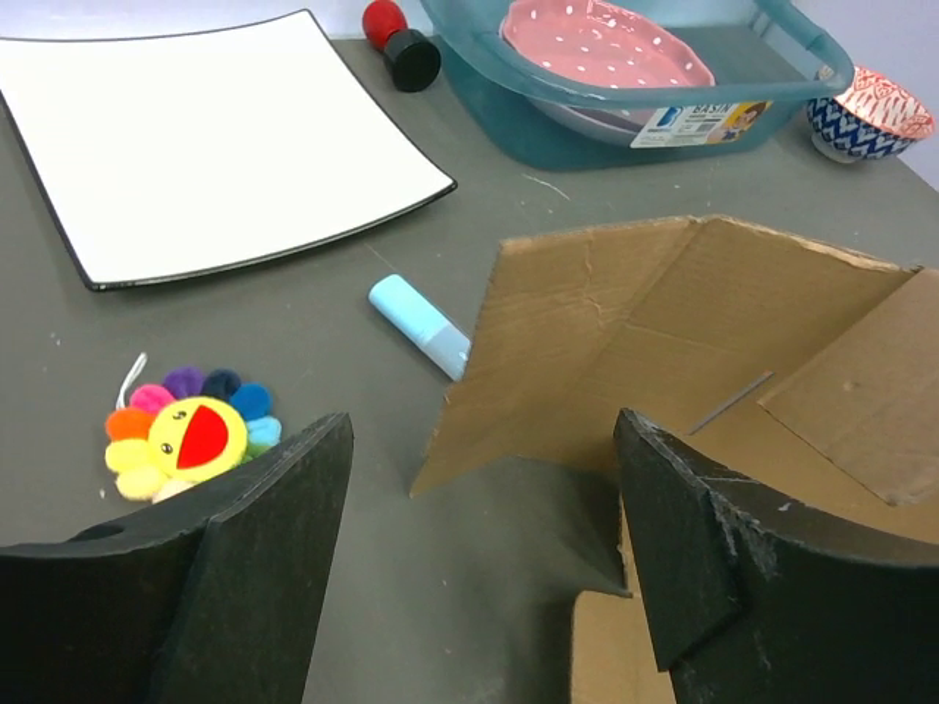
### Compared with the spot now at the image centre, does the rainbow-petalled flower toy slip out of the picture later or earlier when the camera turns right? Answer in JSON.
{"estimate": "earlier"}

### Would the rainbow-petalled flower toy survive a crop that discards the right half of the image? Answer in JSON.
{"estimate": "yes"}

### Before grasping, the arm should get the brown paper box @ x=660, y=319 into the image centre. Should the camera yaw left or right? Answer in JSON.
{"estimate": "right"}

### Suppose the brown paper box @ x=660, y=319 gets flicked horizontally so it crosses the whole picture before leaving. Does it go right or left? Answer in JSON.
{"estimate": "left"}

